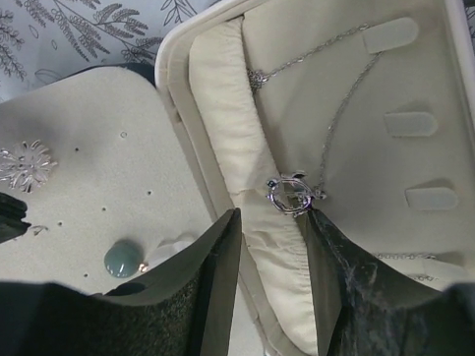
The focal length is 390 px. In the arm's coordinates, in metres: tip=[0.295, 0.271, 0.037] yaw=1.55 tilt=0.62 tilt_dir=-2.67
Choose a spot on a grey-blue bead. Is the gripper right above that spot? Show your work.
Grey-blue bead: at (125, 258)
Going straight down, the gripper lands at: (277, 212)
Offset right in the picture: about -0.060 m
Offset up in the picture: about -0.021 m
Picture right, in the arm's axes = (cos(yaw), sin(yaw)) = (cos(1.55), sin(1.55)) = (0.021, 1.000)
Picture up, in the arm's axes = (-sin(yaw), cos(yaw)) = (-1.000, 0.021)
Move = offset right * picture right + offset up * picture up = -0.060 * (0.021, 1.000) + (-0.021) * (-1.000, 0.021) = (0.020, -0.060) m
Target = tip + move = (0.295, 0.271) + (0.020, -0.060) = (0.315, 0.211) m
Distance to move = sqrt(0.020^2 + (-0.060)^2) = 0.063 m
Lined up (within 0.02 m)? 0.063 >= 0.02, so no
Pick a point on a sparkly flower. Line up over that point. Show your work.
Sparkly flower: at (29, 164)
Going straight down, the gripper lands at: (277, 212)
Offset right in the picture: about -0.095 m
Offset up in the picture: about 0.018 m
Picture right, in the arm's axes = (cos(yaw), sin(yaw)) = (cos(1.55), sin(1.55)) = (0.021, 1.000)
Picture up, in the arm's axes = (-sin(yaw), cos(yaw)) = (-1.000, 0.021)
Move = offset right * picture right + offset up * picture up = -0.095 * (0.021, 1.000) + 0.018 * (-1.000, 0.021) = (-0.020, -0.095) m
Target = tip + move = (0.295, 0.271) + (-0.020, -0.095) = (0.275, 0.176) m
Distance to move = sqrt((-0.020)^2 + (-0.095)^2) = 0.097 m
Lined up before moving (within 0.02 m)? 0.097 >= 0.02, so no
